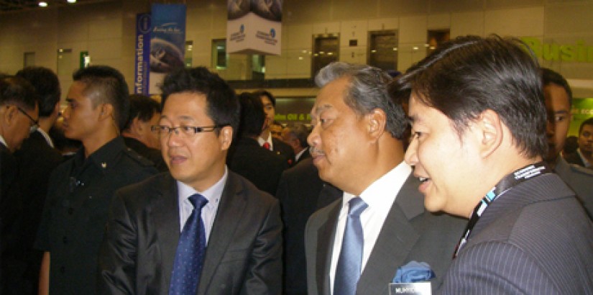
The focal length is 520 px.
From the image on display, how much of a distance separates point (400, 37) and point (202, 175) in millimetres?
15976

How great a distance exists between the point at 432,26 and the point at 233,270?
16.1 meters

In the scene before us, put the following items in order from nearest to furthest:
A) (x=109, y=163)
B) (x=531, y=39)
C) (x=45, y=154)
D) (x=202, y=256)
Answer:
(x=202, y=256), (x=109, y=163), (x=45, y=154), (x=531, y=39)

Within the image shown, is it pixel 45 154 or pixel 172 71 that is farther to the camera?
pixel 45 154

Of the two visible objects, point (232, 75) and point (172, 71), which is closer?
point (172, 71)

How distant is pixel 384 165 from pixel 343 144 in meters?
0.20

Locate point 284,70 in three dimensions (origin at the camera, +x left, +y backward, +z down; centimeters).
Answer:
(43, -1827, -267)

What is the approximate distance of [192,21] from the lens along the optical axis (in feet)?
67.9

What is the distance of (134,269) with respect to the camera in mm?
2318

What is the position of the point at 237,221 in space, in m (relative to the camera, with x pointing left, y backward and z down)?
(0.27, -2.38, 0.33)

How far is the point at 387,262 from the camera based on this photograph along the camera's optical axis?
1.85 m

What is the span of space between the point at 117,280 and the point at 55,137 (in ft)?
12.7

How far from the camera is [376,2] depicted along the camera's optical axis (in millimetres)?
17953

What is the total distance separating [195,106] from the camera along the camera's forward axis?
2.56 meters

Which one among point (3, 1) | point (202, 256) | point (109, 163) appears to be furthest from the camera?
point (3, 1)

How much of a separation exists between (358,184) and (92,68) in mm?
1948

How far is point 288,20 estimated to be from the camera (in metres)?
19.2

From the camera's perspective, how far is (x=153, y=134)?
4918 millimetres

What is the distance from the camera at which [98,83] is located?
3.22 m

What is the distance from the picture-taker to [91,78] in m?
3.22

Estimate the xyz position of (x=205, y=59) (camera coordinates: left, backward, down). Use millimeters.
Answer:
(3539, -20453, -3441)

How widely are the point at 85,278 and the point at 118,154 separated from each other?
695 millimetres

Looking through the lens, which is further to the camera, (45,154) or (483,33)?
(483,33)
